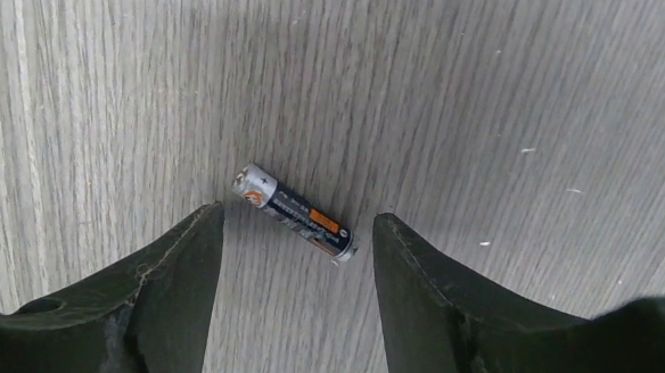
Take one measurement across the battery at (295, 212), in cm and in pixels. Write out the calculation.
Actual size ≈ 4.6 cm
Opposite edges: (238, 174), (354, 252)
Size in the image = √((354 - 238)² + (252 - 174)²) = 140 px
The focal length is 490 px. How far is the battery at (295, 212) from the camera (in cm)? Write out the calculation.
Depth = focal length × actual size / size in the image = 490 × 4.6 / 140 = 16.1 cm
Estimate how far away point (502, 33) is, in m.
0.132
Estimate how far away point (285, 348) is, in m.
0.181
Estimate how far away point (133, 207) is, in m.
0.152
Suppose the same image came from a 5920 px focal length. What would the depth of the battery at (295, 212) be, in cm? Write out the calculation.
Depth = focal length × actual size / size in the image = 5920 × 4.6 / 140 = 194.5 cm
